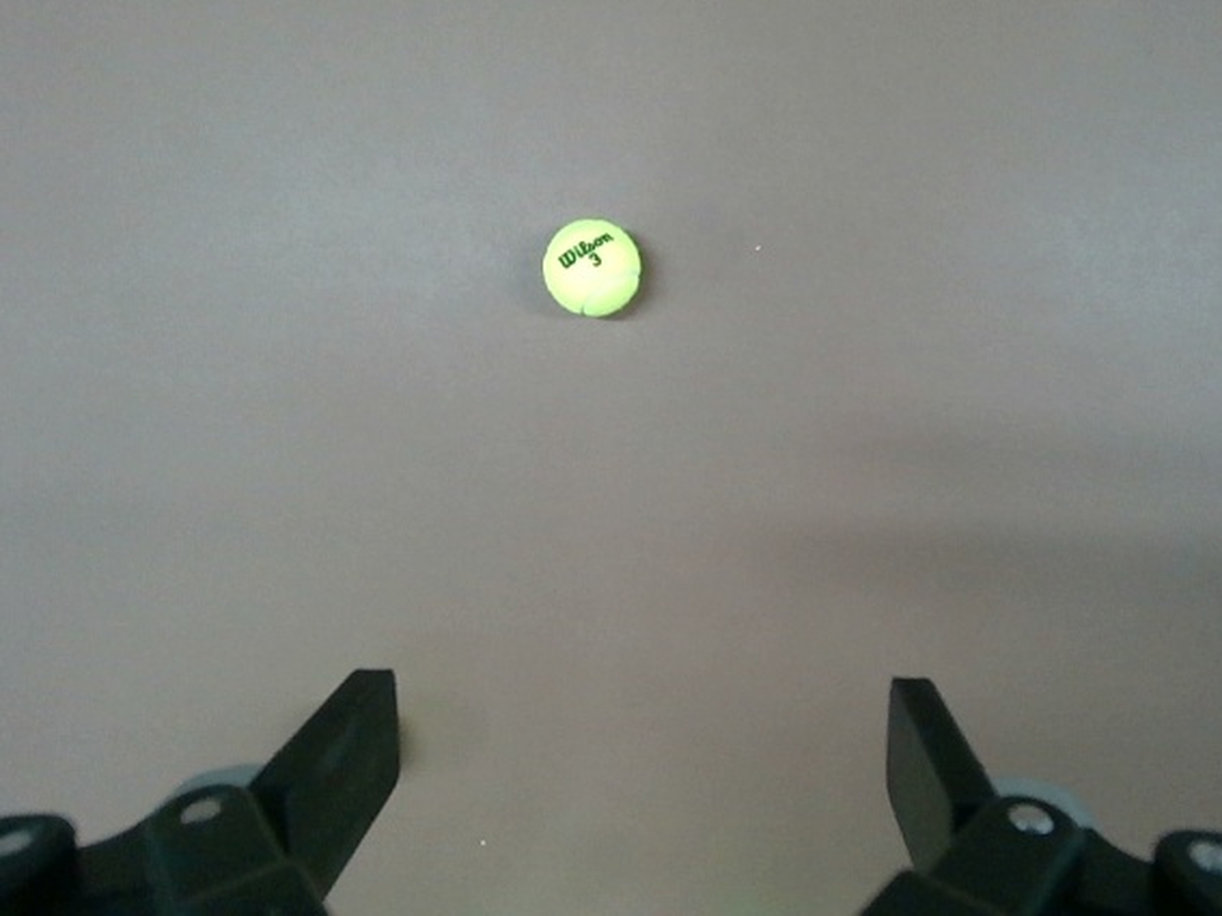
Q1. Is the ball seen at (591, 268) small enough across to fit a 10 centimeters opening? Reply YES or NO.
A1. YES.

